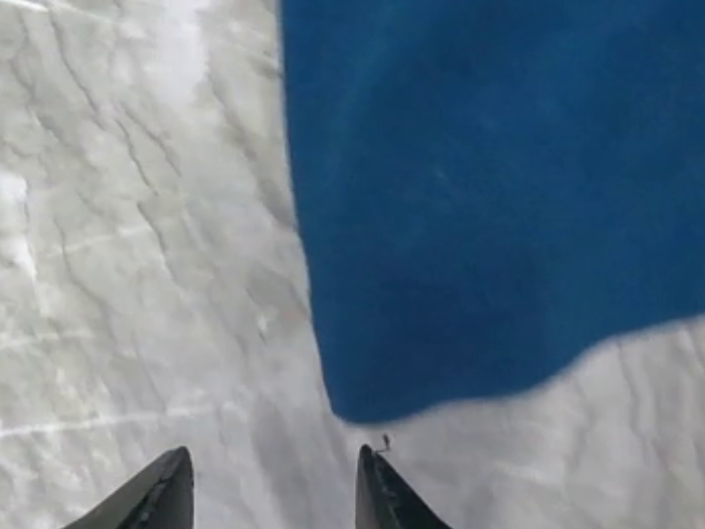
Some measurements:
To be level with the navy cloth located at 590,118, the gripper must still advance 0.038 metres.
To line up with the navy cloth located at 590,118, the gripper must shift right.
